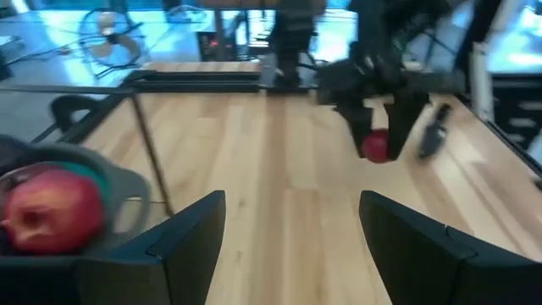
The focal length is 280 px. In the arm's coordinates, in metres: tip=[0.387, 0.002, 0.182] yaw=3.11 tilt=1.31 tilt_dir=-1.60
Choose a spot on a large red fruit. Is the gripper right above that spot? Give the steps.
Large red fruit: pixel (52, 208)
Going straight down, the gripper lands: below the picture
Gap right in the picture ≈ -0.131 m
Gap up in the picture ≈ 0.026 m
Picture right, in the arm's axes = (cos(yaw), sin(yaw)) = (cos(3.11), sin(3.11)) = (-1.000, 0.032)
Picture up, in the arm's axes = (-sin(yaw), cos(yaw)) = (-0.032, -1.000)
Move = gap right × picture right + gap up × picture up = -0.131 × (-1.000, 0.032) + 0.026 × (-0.032, -1.000) = (0.130, -0.030) m
Goal = tip + move = (0.387, 0.002) + (0.130, -0.030) = (0.517, -0.028) m
Distance to move = √(0.130² + (-0.030)²) = 0.133 m
Lined up (within 0.02 m)? 0.133 ≥ 0.02, so no
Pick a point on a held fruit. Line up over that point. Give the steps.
Held fruit: pixel (376, 146)
Going straight down, the gripper lands: below the picture
Gap right in the picture ≈ 0.121 m
Gap up in the picture ≈ 0.223 m
Picture right, in the arm's axes = (cos(yaw), sin(yaw)) = (cos(3.11), sin(3.11)) = (-1.000, 0.032)
Picture up, in the arm's axes = (-sin(yaw), cos(yaw)) = (-0.032, -1.000)
Move = gap right × picture right + gap up × picture up = 0.121 × (-1.000, 0.032) + 0.223 × (-0.032, -1.000) = (-0.128, -0.219) m
Goal = tip + move = (0.387, 0.002) + (-0.128, -0.219) = (0.259, -0.217) m
Distance to move = √((-0.128)² + (-0.219)²) = 0.254 m
Lined up before the move (within 0.02 m)? 0.254 ≥ 0.02, so no
